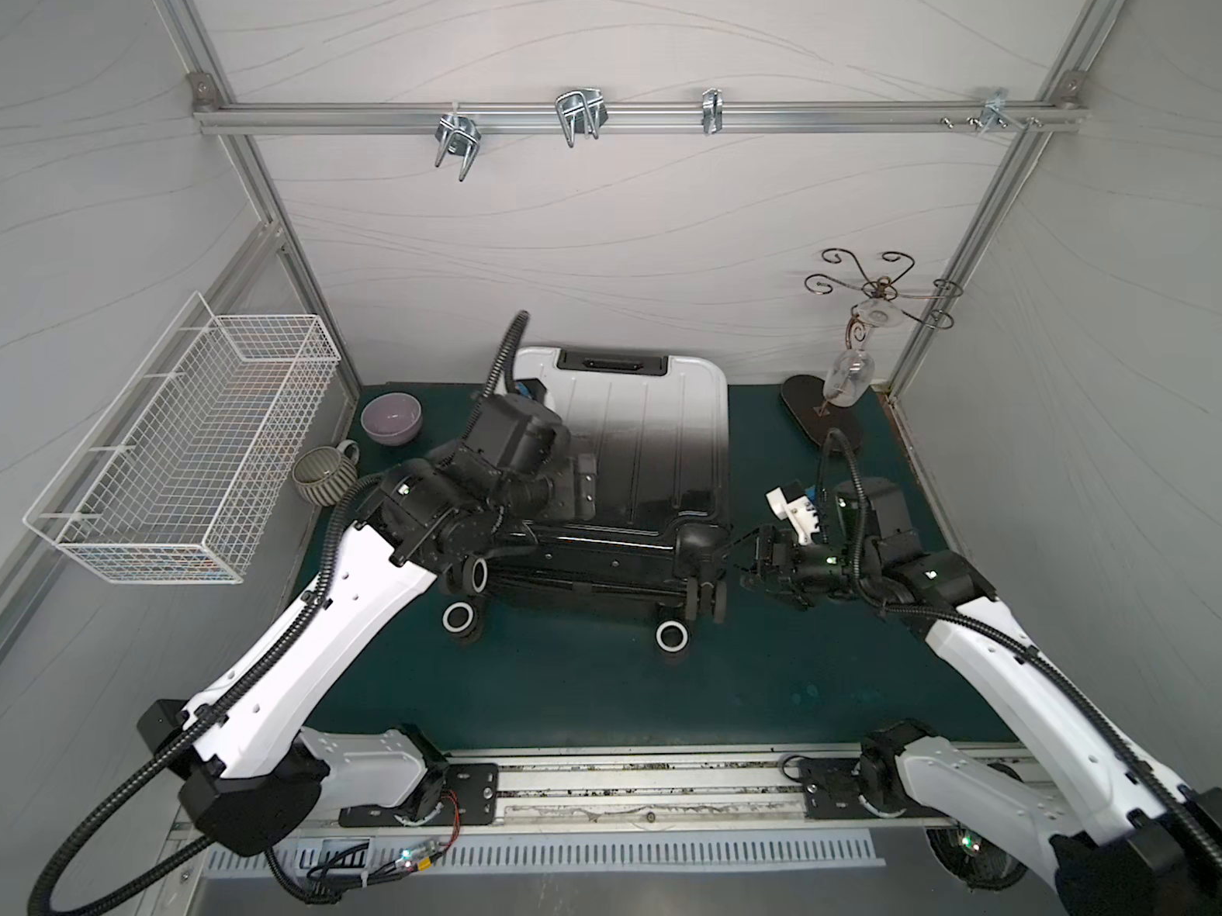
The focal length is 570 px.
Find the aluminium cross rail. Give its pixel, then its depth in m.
(209, 118), 0.788 m
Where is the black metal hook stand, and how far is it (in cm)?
(828, 425), 116.8 cm
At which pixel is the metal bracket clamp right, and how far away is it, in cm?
(996, 111), 78.3 cm
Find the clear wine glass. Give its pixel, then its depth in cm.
(850, 376), 100.3 cm
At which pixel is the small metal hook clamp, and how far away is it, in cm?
(712, 118), 79.6 cm
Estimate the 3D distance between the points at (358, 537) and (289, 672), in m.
0.100
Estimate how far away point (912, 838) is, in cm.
72.3
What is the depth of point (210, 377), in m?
0.766
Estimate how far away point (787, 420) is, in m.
1.195
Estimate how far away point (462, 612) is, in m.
0.869
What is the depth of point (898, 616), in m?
0.544
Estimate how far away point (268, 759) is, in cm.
38.6
